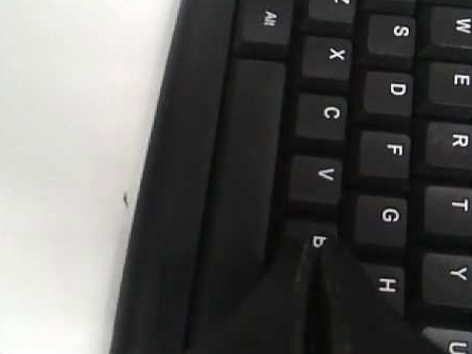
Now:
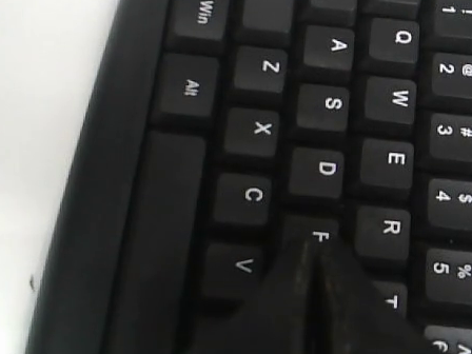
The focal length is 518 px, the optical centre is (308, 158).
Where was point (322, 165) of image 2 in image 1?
[394, 87]
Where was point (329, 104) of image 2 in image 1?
[397, 32]
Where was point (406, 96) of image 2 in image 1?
[468, 23]
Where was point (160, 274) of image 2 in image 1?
[251, 183]
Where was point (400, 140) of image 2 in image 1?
[464, 65]
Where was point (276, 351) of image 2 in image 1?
on the gripper
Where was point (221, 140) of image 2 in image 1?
[299, 65]
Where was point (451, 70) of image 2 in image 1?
out of view
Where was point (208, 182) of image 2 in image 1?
[288, 103]
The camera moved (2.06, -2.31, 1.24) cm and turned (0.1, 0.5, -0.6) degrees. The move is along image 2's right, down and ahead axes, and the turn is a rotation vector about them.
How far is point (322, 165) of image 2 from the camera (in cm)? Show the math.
Same point in image 1: (394, 87)
Lens distortion: small
With the camera's turn undone = (394, 87) rotated by (-0.1, -0.5, 0.6) degrees = (390, 89)
Parallax in y = 89 - 165 = -76 px
Pixels from centre = 89 - 158 = -69 px
Depth = (focal length · move down - pixels from centre · move ahead) / parallax = (518 · (-2.31) - (-69) · 1.24) / (-76) = (-1196.58 - (-85.56)) / (-76) = -1111.02 / (-76) = 14.6 cm
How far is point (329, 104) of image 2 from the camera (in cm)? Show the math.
Same point in image 1: (397, 32)
Lens distortion: small
With the camera's turn undone = (397, 32) rotated by (-0.1, -0.5, 0.6) degrees = (394, 34)
Parallax in y = 34 - 104 = -70 px
Pixels from centre = 34 - 158 = -124 px
Depth = (focal length · move down - pixels from centre · move ahead) / parallax = (518 · (-2.31) - (-124) · 1.24) / (-70) = (-1196.58 - (-153.76)) / (-70) = -1042.82 / (-70) = 14.9 cm
